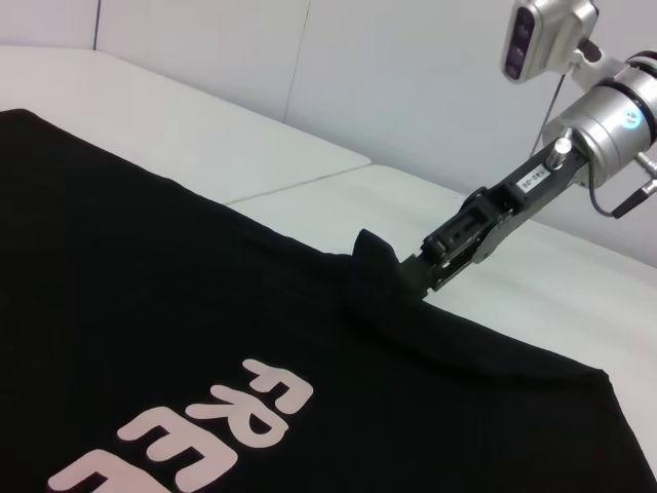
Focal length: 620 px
The distance between the camera and the surface at (308, 232) comes out to twenty-four inches.
Seen from the camera, the surface at (105, 23) lies at a depth of forty-three inches.
Of the surface at (37, 365) and the surface at (498, 330), the camera is closer to the surface at (37, 365).
Measured from the camera, the surface at (154, 282) is seventeen inches away.
The distance from the camera to the surface at (82, 124) is twenty-eight inches.
The z-distance from the camera to the surface at (197, 415) is thirteen inches.
The segment joining the surface at (197, 415) and the surface at (498, 330) has a length of eleven inches.
